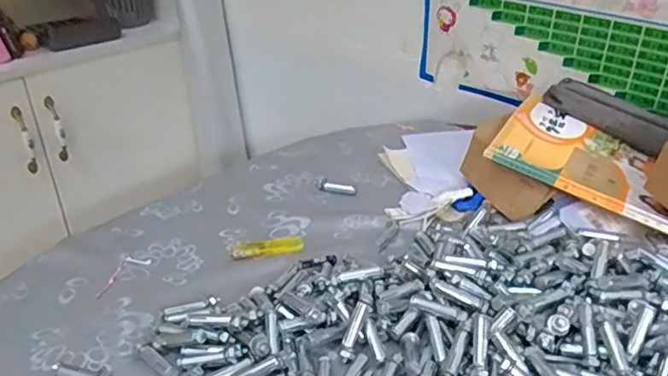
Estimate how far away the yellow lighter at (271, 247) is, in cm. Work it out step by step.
Opposite edges: (229, 252), (304, 242)
True size ≈ 8.2 cm
Apparent size = √((304 − 229)² + (252 − 242)²) = 76 px
Focal length ≈ 580 px
Depth = focal length × true size ÷ apparent size = 580 × 8.2 ÷ 76 = 62.6 cm
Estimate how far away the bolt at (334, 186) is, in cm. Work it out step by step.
Opposite edges: (317, 182), (356, 193)
True size ≈ 5.2 cm
Apparent size = √((356 − 317)² + (193 − 182)²) = 41 px
Depth = focal length × true size ÷ apparent size = 580 × 5.2 ÷ 41 = 73.6 cm
